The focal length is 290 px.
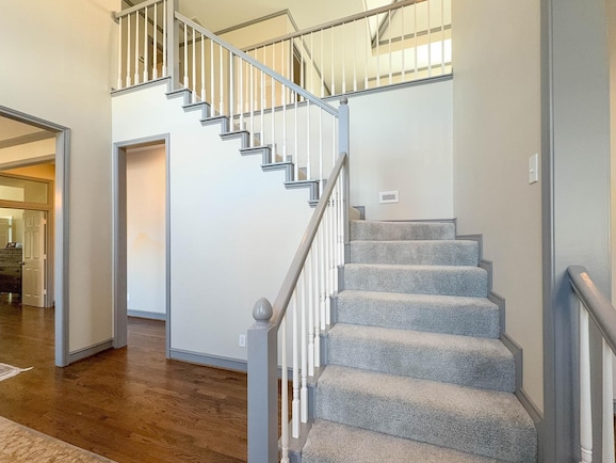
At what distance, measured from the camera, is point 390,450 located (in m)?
1.30

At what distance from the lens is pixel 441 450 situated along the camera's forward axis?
132 cm

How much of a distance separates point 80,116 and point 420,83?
144 inches

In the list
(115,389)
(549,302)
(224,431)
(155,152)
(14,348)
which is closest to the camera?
(549,302)

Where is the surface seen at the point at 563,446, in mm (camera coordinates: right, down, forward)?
(946, 798, 1080)

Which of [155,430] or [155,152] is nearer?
[155,430]

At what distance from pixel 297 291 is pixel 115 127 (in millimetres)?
3261

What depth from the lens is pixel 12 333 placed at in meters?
3.68

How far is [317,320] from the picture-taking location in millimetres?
1703

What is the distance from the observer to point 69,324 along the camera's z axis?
9.22ft

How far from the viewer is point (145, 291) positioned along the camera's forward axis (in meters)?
4.57

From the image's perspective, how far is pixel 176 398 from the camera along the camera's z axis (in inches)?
86.8

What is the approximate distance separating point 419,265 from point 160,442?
2164 mm

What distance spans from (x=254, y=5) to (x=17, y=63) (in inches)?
128

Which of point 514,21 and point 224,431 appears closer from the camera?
point 514,21

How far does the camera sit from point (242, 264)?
2.80 meters

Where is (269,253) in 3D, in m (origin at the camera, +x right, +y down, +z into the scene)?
(-0.37, 0.21, 2.72)

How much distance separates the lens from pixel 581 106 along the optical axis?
1.13 meters

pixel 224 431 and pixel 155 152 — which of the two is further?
pixel 155 152

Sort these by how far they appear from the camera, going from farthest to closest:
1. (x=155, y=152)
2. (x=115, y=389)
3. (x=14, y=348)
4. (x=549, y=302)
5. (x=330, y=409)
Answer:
1. (x=155, y=152)
2. (x=14, y=348)
3. (x=115, y=389)
4. (x=330, y=409)
5. (x=549, y=302)

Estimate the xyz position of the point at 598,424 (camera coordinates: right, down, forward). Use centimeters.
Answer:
(104, 69, 105)

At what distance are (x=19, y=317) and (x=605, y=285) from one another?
6.69 metres

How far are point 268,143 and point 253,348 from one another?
8.49 feet
